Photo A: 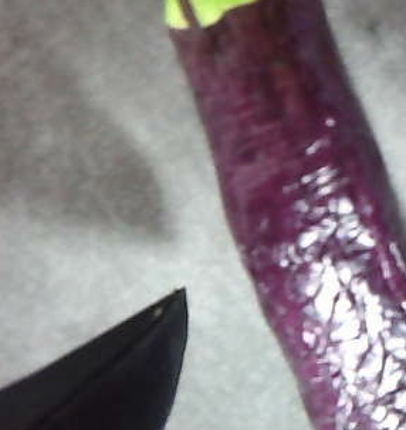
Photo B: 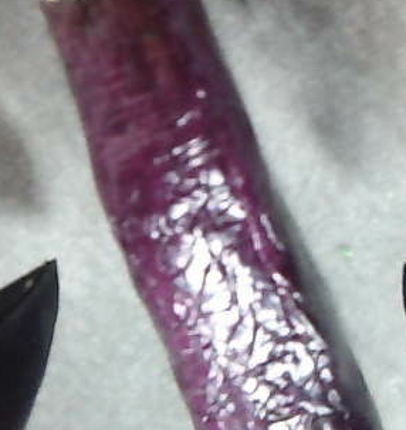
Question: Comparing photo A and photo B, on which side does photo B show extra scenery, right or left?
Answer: Right.

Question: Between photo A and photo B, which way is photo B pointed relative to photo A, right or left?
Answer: Right.

